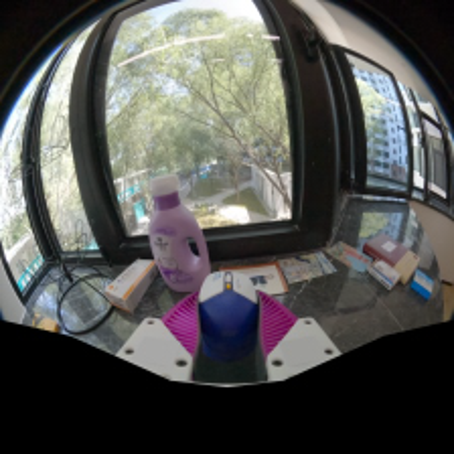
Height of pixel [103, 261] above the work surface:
19 mm.
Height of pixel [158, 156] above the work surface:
312 mm.
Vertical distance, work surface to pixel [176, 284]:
29 mm.
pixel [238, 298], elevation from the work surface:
199 mm.
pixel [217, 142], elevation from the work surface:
324 mm.
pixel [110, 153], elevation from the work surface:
364 mm.
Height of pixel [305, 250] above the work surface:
0 mm.
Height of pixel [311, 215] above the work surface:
117 mm.
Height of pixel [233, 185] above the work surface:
203 mm.
